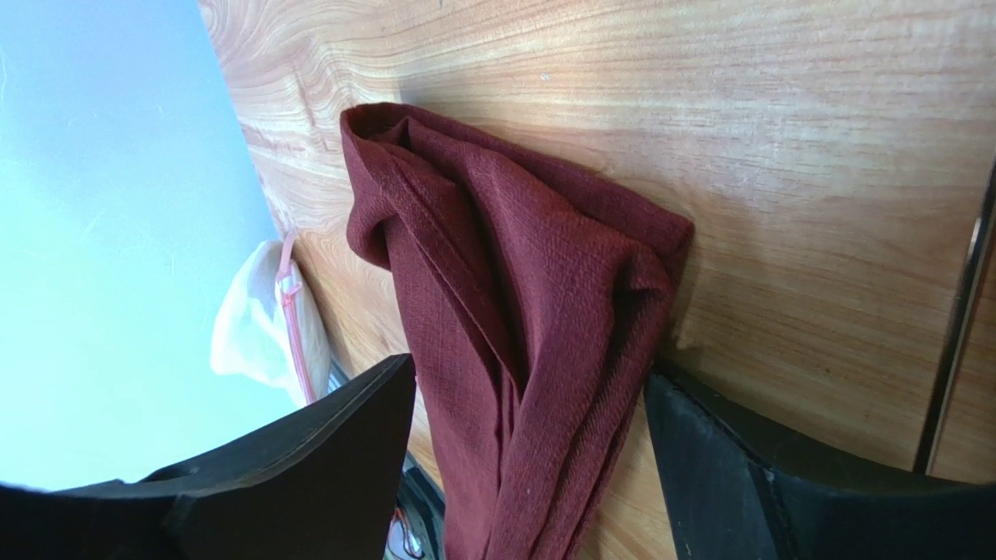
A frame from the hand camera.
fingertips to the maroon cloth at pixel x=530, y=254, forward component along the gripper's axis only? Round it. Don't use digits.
Two centimetres
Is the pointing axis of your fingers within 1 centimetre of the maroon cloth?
No
